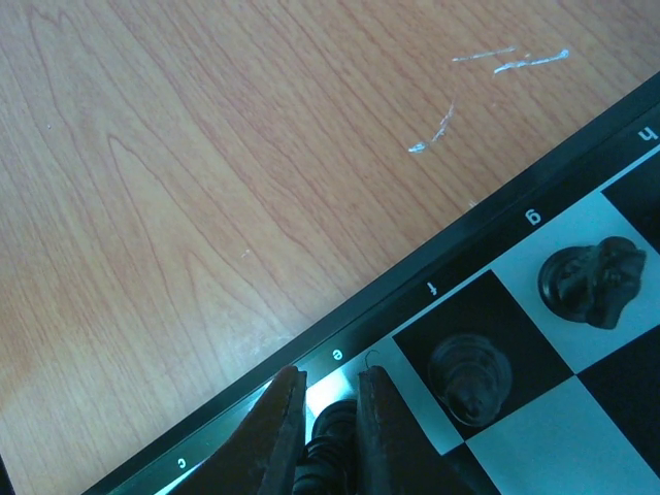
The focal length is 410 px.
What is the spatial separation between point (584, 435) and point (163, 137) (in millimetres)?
167

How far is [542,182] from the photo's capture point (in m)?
0.101

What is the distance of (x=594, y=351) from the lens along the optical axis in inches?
3.72

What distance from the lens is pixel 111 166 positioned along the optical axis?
166mm

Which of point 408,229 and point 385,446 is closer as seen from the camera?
point 385,446

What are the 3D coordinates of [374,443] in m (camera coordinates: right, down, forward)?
(0.007, 0.030, 0.061)

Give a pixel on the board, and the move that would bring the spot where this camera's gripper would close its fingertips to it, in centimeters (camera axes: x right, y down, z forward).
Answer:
(567, 175), offset (5.8, -5.1, 0.4)

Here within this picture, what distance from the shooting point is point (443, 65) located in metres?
0.128

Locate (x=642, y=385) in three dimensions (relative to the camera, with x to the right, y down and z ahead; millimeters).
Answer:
(71, 32, 91)

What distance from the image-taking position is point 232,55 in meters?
0.152

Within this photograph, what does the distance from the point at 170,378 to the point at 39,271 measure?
0.081 metres

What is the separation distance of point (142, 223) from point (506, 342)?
13.6 centimetres

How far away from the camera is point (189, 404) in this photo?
146 millimetres

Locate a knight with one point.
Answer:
(593, 281)

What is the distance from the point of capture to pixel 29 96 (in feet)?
0.604

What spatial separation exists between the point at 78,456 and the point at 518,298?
0.570ft

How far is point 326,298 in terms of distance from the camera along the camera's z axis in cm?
13.4

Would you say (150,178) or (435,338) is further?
(150,178)

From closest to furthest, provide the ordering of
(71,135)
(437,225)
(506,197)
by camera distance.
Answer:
(506,197) < (437,225) < (71,135)
